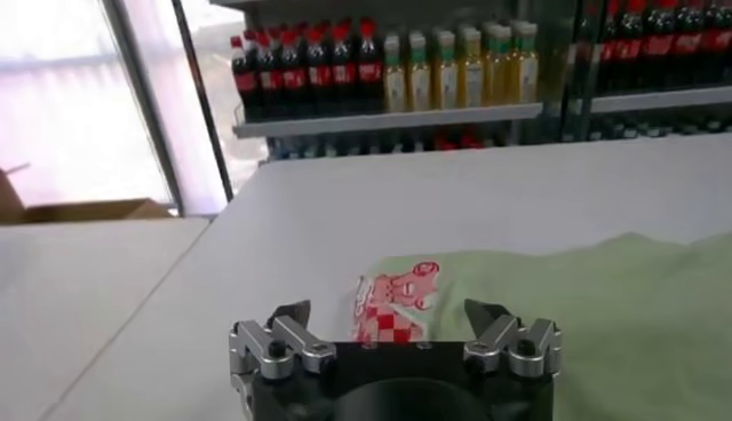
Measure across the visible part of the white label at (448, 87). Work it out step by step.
Real span ≈ 11.0 cm
Edges: (448, 66), (448, 108)
Span in the image = 108 - 66 = 42 px
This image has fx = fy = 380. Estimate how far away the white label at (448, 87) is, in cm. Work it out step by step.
Depth = focal length · real span / span in the image = 380 · 11.0 / 42 = 99.5 cm
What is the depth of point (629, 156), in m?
0.512
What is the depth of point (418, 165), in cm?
54.7
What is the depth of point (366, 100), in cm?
109.5
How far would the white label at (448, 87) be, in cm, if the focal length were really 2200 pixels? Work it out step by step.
Depth = focal length · real span / span in the image = 2200 · 11.0 / 42 = 576.2 cm
